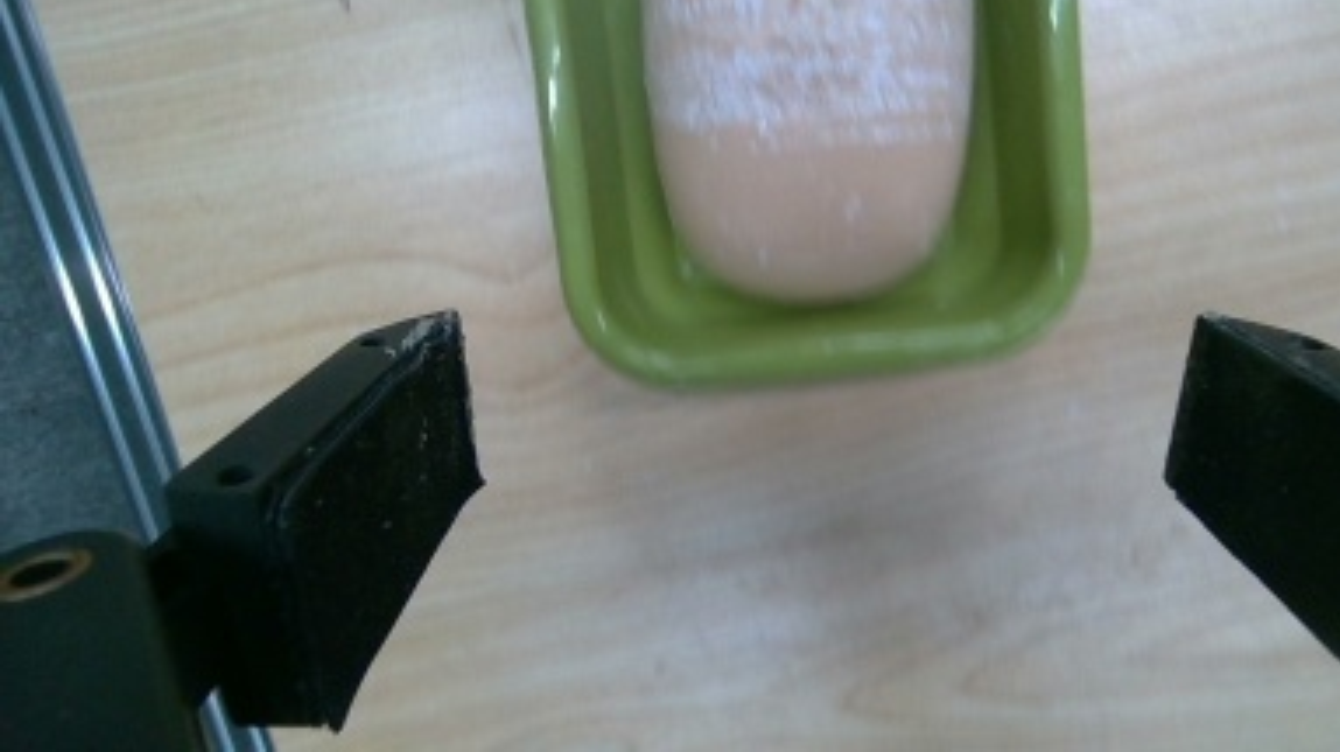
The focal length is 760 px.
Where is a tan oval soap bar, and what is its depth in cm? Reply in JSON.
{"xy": [806, 5], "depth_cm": 12.4}
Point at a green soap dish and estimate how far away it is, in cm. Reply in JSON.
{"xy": [676, 330], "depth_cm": 13.7}
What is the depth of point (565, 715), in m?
0.185
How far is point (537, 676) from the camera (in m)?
0.184
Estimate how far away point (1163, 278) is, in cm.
16.2
